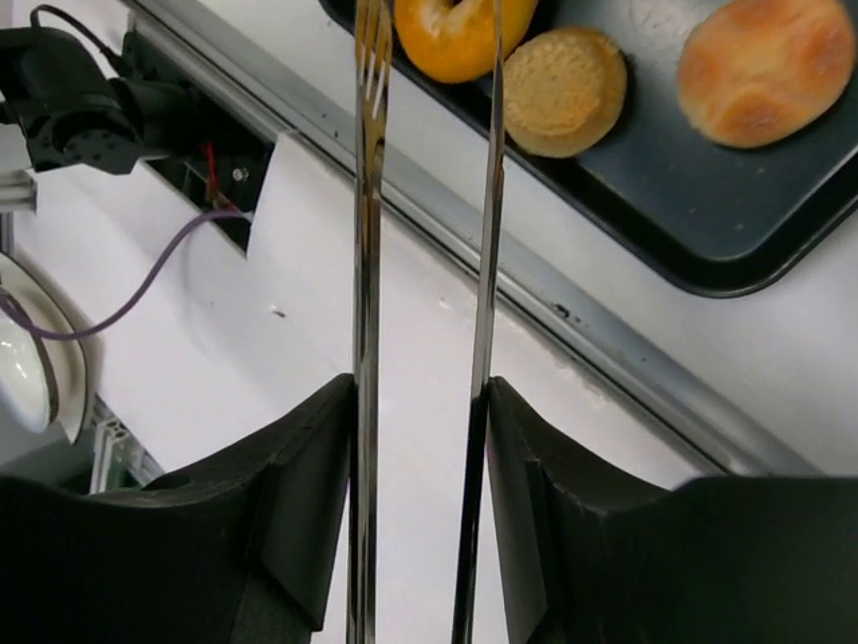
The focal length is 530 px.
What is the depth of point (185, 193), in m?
0.52
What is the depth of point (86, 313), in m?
0.69
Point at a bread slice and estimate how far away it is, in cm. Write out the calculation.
Position in the image: (565, 77)
Edge pixels: (565, 27), (565, 156)
Apparent size = 156 - 27 = 129 px
Real size ~ 6.3 cm
Depth = focal length * real size / apparent size = 530 * 6.3 / 129 = 25.9 cm
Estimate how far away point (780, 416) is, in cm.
29.1
